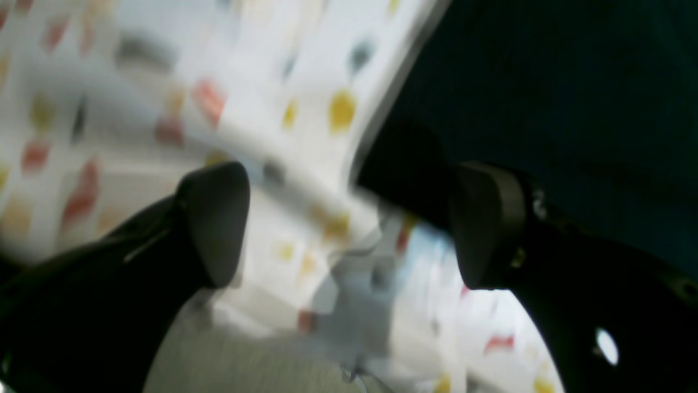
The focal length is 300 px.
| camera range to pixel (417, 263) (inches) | 4.8 |
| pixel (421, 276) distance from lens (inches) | 4.8 |
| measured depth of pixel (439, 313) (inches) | 4.8 |
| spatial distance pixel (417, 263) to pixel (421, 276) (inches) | 0.2 |
